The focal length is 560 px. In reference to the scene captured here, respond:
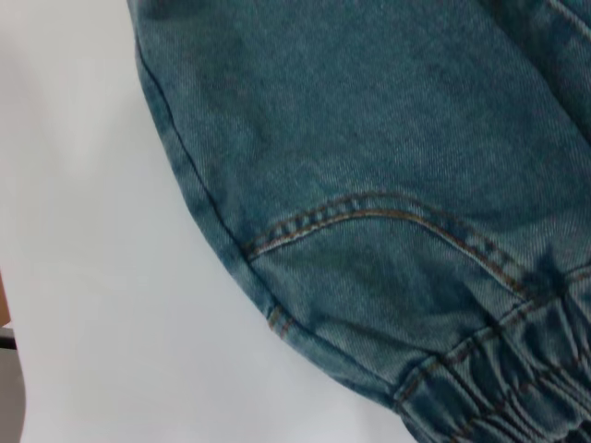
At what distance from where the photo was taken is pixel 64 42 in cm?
32.9

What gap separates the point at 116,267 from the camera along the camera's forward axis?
29.4 cm

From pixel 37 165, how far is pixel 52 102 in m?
0.037

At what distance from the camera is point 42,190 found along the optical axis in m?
0.312

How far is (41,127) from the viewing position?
31.9 centimetres

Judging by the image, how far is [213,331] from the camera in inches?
10.87

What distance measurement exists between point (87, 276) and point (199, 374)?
0.267 feet

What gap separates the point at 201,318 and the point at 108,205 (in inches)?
3.19

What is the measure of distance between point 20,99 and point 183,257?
0.468 ft

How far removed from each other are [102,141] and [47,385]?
133 millimetres

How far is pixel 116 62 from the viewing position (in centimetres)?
31.6

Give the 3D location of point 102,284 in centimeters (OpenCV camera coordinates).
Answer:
(-10.4, 3.3, 29.5)

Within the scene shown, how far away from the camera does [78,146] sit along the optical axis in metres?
0.311

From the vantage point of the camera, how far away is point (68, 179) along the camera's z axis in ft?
1.012

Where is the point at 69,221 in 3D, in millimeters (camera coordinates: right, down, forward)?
(-125, 0, 304)

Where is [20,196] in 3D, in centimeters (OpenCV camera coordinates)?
(-15.7, -1.5, 31.5)

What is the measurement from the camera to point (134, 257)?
292mm

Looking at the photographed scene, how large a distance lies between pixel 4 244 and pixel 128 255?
0.077m
